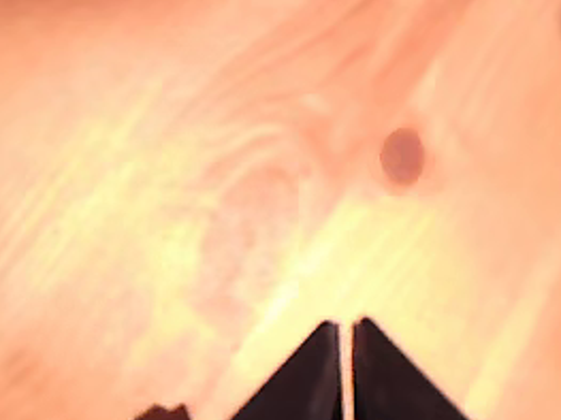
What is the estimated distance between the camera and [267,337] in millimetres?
207

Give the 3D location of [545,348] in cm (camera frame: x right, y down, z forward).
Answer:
(6.1, 3.2, 22.2)

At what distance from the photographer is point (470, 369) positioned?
0.710 ft

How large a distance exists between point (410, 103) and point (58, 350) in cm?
9.6

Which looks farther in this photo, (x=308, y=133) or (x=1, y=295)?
(x=308, y=133)

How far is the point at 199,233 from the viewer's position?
0.21 meters

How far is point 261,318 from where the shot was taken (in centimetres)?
20.8

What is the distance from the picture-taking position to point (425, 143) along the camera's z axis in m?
0.23

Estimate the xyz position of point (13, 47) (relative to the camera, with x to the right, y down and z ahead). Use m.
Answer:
(-0.057, -0.035, 0.206)

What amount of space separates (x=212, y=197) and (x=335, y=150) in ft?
0.10

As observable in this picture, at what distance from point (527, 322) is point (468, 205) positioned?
3.0 centimetres

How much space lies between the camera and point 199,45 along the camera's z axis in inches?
8.51

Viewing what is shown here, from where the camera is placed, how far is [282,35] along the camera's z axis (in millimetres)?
222

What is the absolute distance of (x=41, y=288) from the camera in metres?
0.20

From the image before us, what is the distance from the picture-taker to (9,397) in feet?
0.63

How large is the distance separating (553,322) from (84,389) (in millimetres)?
106

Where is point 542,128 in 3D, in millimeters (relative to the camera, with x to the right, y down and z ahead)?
(64, -20, 233)

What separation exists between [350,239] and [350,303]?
1.4 cm

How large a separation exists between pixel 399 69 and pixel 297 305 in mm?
62
